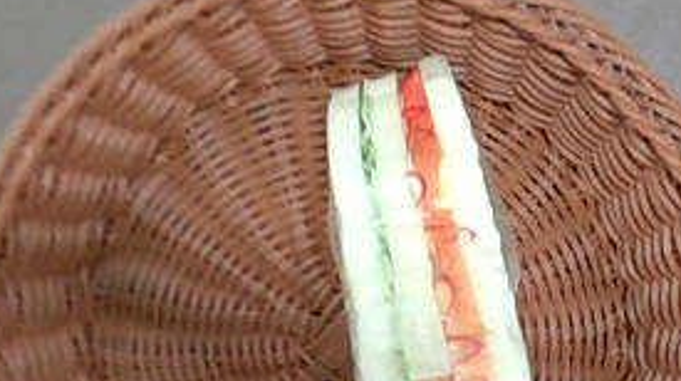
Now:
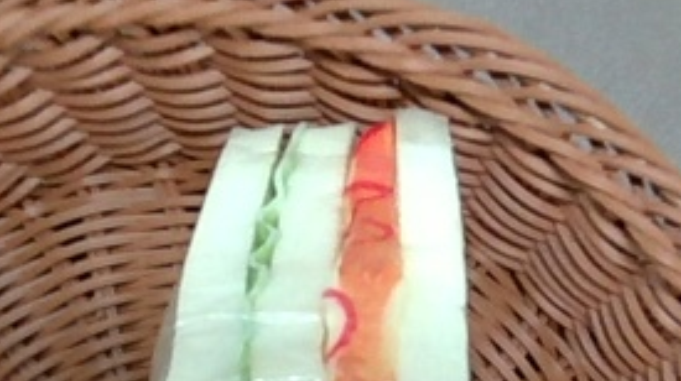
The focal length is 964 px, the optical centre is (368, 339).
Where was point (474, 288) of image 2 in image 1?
[518, 143]
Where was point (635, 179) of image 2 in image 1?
[616, 67]
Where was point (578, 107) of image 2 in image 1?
[580, 24]
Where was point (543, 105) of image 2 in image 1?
[559, 23]
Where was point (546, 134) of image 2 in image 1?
[561, 41]
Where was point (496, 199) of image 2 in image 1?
[531, 83]
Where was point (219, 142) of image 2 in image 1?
[352, 52]
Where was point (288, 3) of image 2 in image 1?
out of view
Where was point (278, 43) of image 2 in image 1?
out of view
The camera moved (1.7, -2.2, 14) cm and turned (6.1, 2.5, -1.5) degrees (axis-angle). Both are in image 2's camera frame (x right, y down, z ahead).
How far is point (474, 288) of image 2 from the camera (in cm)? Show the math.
Same point in image 1: (518, 143)
Lens distortion: small
Without the rotation = (518, 143) rotated by (-6.1, -2.5, 1.5) degrees = (477, 252)
Parallax in y = 252 - 288 = -36 px
Pixels from centre = 252 - 339 = -87 px
Depth = (focal length * move down - pixels from centre * move ahead) / parallax = (964 * (-2.2) - (-87) * 14) / (-36) = (-2120.8 - (-1218)) / (-36) = -902.8 / (-36) = 25.1 cm
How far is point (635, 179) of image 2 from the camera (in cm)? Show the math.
Same point in image 1: (616, 67)
Lens distortion: small
Without the rotation = (616, 67) rotated by (-6.1, -2.5, 1.5) degrees = (572, 183)
Parallax in x = 572 - 635 = -63 px
Pixels from centre = 572 - 368 = 204 px
Depth = (focal length * move right - pixels from centre * move ahead) / parallax = (964 * 1.7 - 204 * 14) / (-63) = (1638.8 - 2856) / (-63) = -1217.2 / (-63) = 19.3 cm
